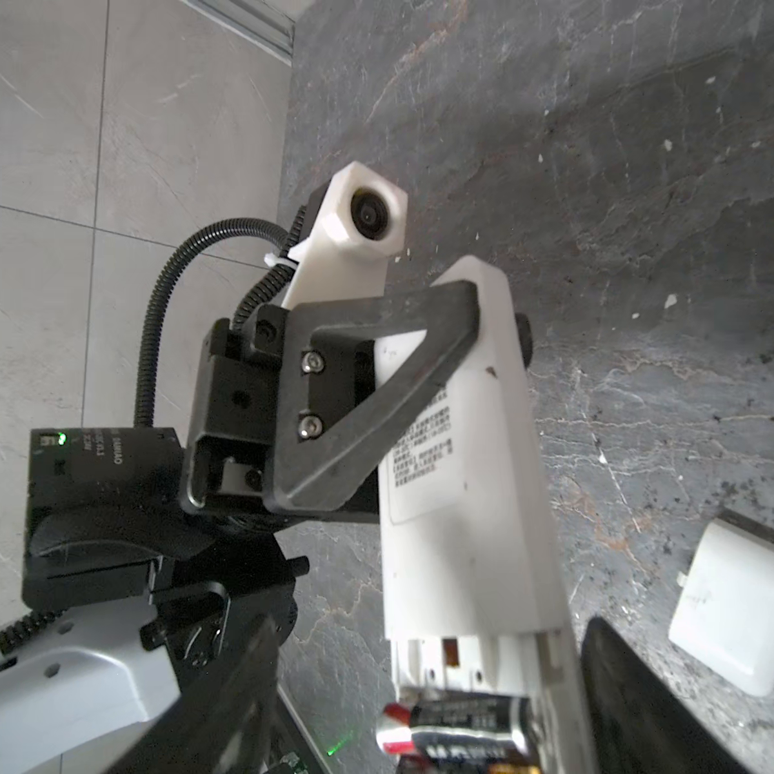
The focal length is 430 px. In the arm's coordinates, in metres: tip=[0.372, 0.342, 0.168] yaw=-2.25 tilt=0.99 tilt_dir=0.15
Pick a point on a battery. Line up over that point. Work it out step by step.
Battery: pixel (479, 729)
Going straight down, the gripper lands at: (447, 627)
Gap right in the picture ≈ 0.011 m
Gap up in the picture ≈ -0.015 m
Picture right, in the arm's axes = (cos(yaw), sin(yaw)) = (cos(-2.25), sin(-2.25)) = (-0.628, -0.778)
Picture up, in the arm's axes = (-sin(yaw), cos(yaw)) = (0.778, -0.628)
Move = gap right * picture right + gap up * picture up = 0.011 * (-0.628, -0.778) + (-0.015) * (0.778, -0.628) = (-0.019, 0.001) m
Target = tip + move = (0.372, 0.342) + (-0.019, 0.001) = (0.353, 0.343) m
Distance to move = sqrt((-0.019)^2 + 0.001^2) = 0.019 m
Lined up to begin with (within 0.02 m)? 0.019 < 0.02, so yes
